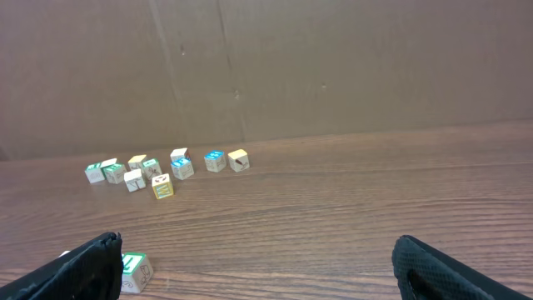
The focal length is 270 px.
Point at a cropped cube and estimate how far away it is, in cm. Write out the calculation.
Position in the image: (215, 159)
Edge pixels: (212, 151), (218, 171)
Size in pixels = √((218 − 212)² + (171 − 151)²) = 21 px
True size ≈ 4.2 cm
Depth = focal length × true size / size in pixels = 270 × 4.2 / 21 = 54.0 cm
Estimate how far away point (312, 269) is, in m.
0.299
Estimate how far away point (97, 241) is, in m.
0.084
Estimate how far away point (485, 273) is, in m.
0.263
